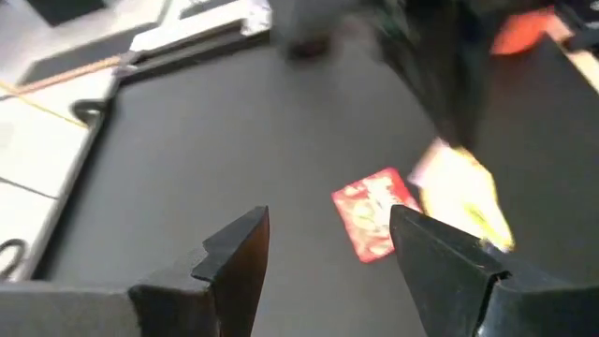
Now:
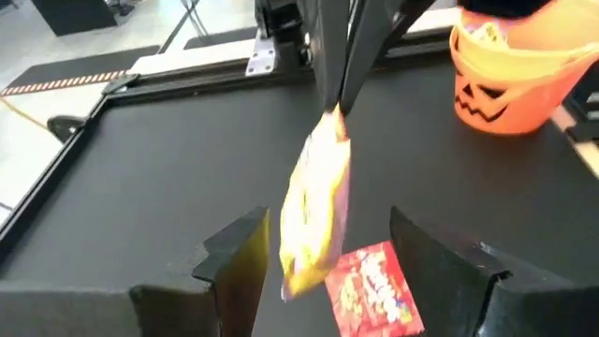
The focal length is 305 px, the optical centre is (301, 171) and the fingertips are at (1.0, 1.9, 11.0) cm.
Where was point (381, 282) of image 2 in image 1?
[389, 202]
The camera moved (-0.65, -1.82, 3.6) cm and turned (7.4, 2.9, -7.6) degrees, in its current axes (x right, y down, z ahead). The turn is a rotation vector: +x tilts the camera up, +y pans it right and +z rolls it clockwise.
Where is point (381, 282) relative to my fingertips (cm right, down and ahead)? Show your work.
Same point in image 1: (389, 202)
Lens distortion: small
With the camera's turn undone = (389, 202) rotated by (-7.4, -2.9, 7.6) degrees = (367, 252)
Parallax in y = 252 - 282 = -30 px
Pixels from centre = 252 - 171 = 81 px
Depth = (focal length * move down - pixels from centre * move ahead) / parallax = (305 * (-1.82) - 81 * 3.6) / (-30) = (-555.1 - 291.6) / (-30) = -846.7 / (-30) = 28.2 cm
Right of the camera = (x - centre x) * depth / focal length = (381 - 301) * 28.2 / 305 = 7.4 cm
Down from the camera = (y - centre y) * depth / focal length = (282 - 171) * 28.2 / 305 = 10.3 cm
From the fingertips = (right, down, depth) - fingertips = (7.4, 10.3, 28.2) - (1.0, 1.9, 11.0) = (6.4, 8.4, 17.2) cm
Between the fingers? no
